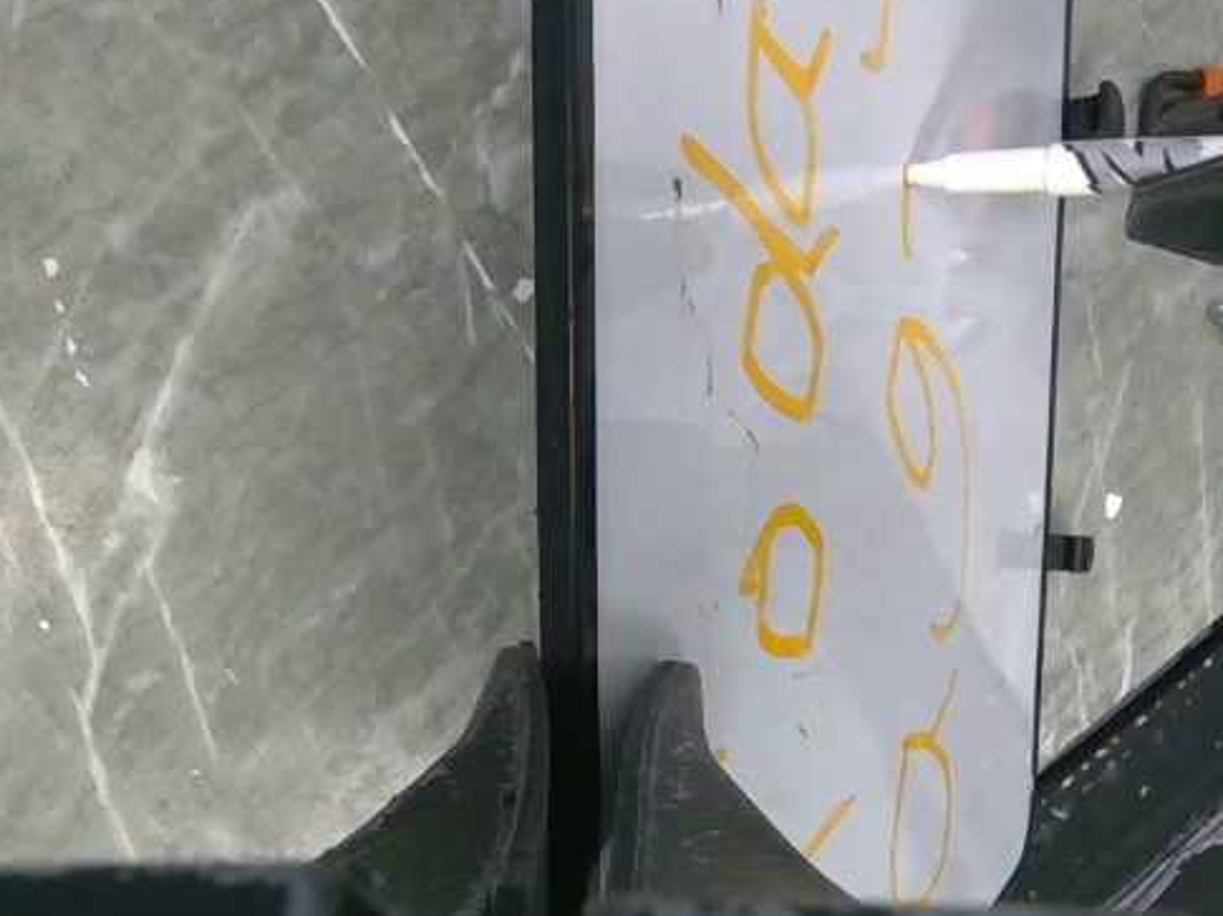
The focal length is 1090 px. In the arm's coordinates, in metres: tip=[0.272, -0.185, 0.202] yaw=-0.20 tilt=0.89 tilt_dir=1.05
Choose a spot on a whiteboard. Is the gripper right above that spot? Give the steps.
Whiteboard: pixel (825, 314)
Where the gripper would land: (407, 575)
Offset right in the picture ≈ 0.048 m
Offset up in the picture ≈ 0.058 m
Picture right, in the arm's axes = (cos(yaw), sin(yaw)) = (cos(-0.20), sin(-0.20)) = (0.980, -0.199)
Picture up, in the arm's axes = (-sin(yaw), cos(yaw)) = (0.199, 0.980)
Move = offset right × picture right + offset up × picture up = 0.048 × (0.980, -0.199) + 0.058 × (0.199, 0.980) = (0.059, 0.047) m
Target = tip + move = (0.272, -0.185) + (0.059, 0.047) = (0.331, -0.138) m
Distance to move = √(0.059² + 0.047²) = 0.075 m
Lined up (within 0.02 m)? 0.075 ≥ 0.02, so no
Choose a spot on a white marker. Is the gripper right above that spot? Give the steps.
White marker: pixel (1085, 167)
Where the gripper would land: (407, 575)
Offset right in the picture ≈ 0.102 m
Offset up in the picture ≈ 0.088 m
Picture right, in the arm's axes = (cos(yaw), sin(yaw)) = (cos(-0.20), sin(-0.20)) = (0.980, -0.199)
Picture up, in the arm's axes = (-sin(yaw), cos(yaw)) = (0.199, 0.980)
Move = offset right × picture right + offset up × picture up = 0.102 × (0.980, -0.199) + 0.088 × (0.199, 0.980) = (0.117, 0.066) m
Target = tip + move = (0.272, -0.185) + (0.117, 0.066) = (0.389, -0.119) m
Distance to move = √(0.117² + 0.066²) = 0.134 m
Lined up (within 0.02 m)? 0.134 ≥ 0.02, so no
